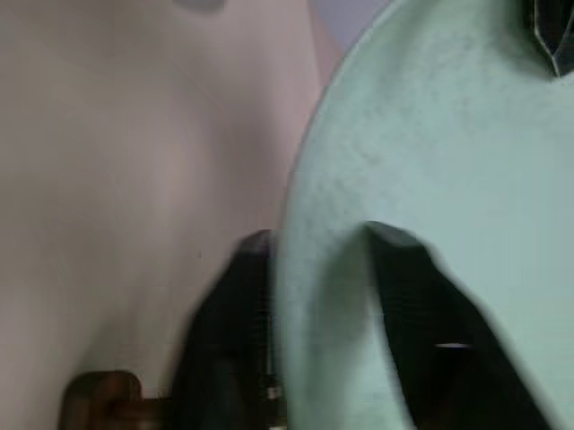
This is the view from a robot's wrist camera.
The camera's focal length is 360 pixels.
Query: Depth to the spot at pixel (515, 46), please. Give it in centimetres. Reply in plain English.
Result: The spot at pixel (515, 46) sits 10.9 centimetres from the camera.
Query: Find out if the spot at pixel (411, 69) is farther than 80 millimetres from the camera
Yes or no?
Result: yes
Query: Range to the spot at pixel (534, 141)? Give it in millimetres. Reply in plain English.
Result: The camera is separated from the spot at pixel (534, 141) by 121 millimetres.
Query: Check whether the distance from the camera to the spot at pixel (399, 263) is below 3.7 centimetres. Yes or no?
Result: no
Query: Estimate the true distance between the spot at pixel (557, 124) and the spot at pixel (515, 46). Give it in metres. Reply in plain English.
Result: The spot at pixel (557, 124) and the spot at pixel (515, 46) sit about 0.034 metres from each other.
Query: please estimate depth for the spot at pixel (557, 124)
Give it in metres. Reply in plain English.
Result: The spot at pixel (557, 124) sits 0.122 metres from the camera.
